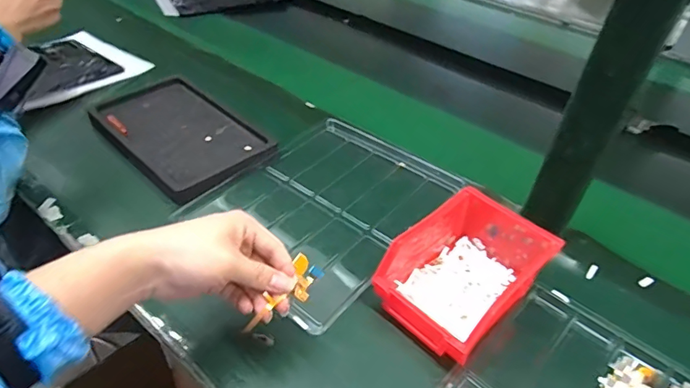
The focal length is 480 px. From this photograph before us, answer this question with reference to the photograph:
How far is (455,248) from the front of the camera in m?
0.53

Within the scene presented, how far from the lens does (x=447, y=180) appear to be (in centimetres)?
59.4

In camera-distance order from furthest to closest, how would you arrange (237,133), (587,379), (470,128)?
1. (470,128)
2. (237,133)
3. (587,379)

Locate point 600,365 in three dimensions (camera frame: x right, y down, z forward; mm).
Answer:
(223, 150, 431)

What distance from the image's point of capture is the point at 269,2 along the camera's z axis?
1.05m

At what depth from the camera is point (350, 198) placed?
0.58 m

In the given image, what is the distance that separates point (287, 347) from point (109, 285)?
0.17 metres

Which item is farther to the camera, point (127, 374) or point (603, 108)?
point (127, 374)

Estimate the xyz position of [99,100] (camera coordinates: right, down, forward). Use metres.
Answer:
(-0.364, -0.139, 0.700)

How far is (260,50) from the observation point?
3.275 feet

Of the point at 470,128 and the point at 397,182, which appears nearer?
the point at 397,182

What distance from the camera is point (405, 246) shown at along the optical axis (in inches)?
17.72

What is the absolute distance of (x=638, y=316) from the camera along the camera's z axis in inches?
19.15

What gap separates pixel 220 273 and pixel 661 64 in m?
1.07

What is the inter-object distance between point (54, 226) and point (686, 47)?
3.823 ft

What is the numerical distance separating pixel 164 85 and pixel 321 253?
0.42 m

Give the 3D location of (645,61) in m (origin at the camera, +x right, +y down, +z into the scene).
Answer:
(0.239, -0.106, 0.405)

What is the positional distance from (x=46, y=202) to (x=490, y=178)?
2.049ft

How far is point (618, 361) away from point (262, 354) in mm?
313

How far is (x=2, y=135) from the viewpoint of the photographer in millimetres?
516

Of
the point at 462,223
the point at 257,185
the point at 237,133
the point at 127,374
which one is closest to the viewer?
the point at 462,223

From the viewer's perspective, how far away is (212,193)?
1.853 feet

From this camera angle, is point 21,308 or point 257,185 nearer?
point 21,308
